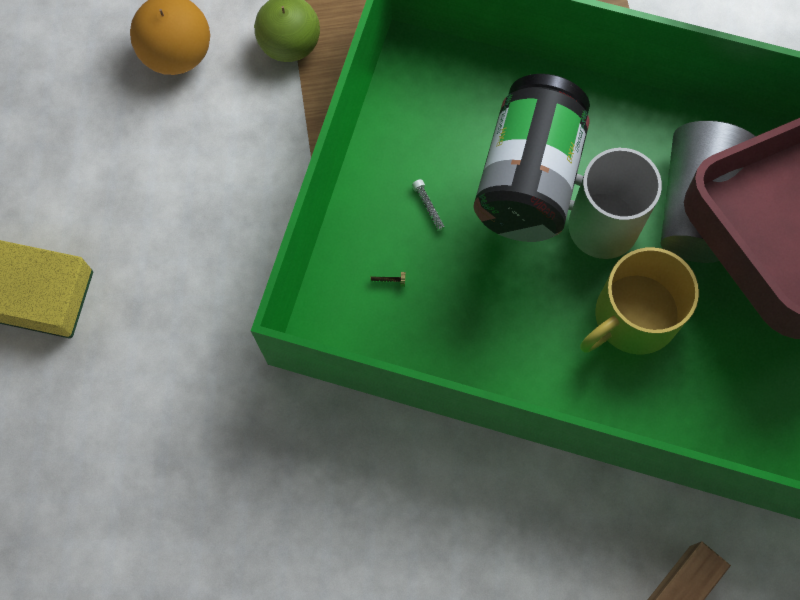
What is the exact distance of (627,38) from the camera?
3.606 ft

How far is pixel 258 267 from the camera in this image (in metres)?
1.120

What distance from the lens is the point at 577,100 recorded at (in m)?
1.007

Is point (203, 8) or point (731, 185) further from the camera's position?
point (203, 8)

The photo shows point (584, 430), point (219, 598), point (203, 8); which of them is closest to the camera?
point (584, 430)

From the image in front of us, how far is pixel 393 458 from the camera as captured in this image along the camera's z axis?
106.2cm

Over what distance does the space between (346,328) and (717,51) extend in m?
0.443

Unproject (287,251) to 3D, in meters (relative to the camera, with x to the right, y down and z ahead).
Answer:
(-0.100, -0.043, 1.001)

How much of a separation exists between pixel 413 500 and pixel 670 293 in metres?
0.320

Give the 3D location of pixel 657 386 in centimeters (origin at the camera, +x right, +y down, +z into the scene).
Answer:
(24.5, 8.2, 107.4)

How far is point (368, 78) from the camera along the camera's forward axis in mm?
1157

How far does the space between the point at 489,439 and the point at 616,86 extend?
0.393 m

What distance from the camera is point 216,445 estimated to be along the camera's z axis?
1.068 m

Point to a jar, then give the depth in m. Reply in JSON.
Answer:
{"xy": [533, 158], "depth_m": 0.966}

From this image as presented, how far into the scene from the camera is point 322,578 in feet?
3.379

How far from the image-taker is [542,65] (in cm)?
117.7

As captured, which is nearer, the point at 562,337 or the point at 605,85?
the point at 562,337

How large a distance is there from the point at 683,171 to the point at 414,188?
261 millimetres
